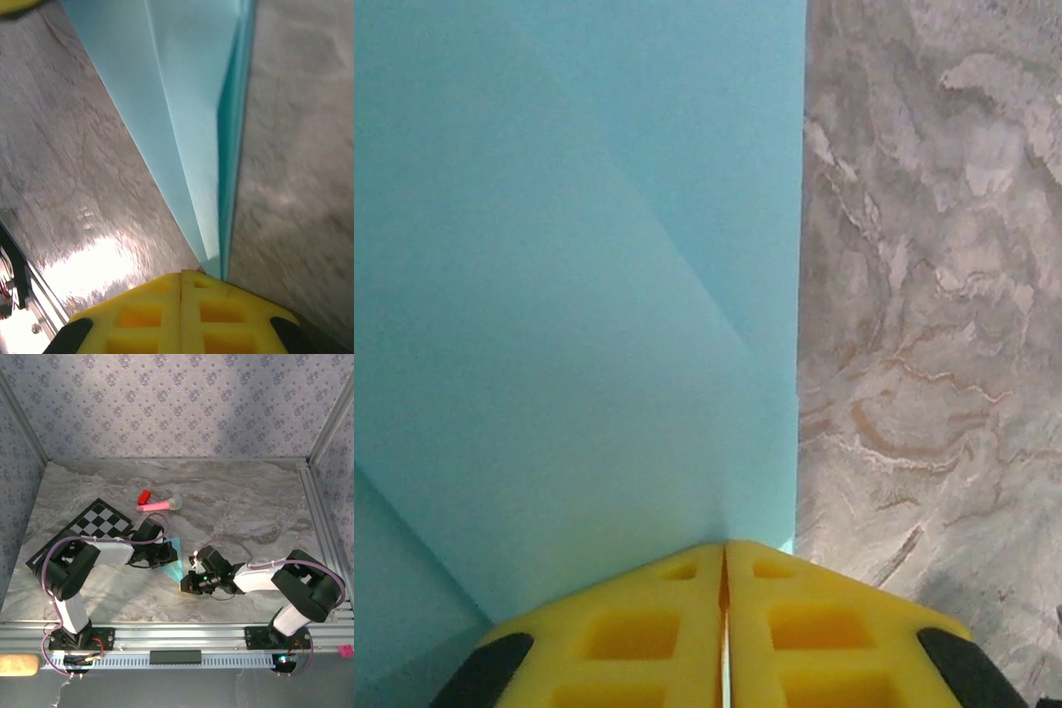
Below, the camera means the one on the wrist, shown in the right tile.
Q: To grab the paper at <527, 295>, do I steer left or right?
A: left
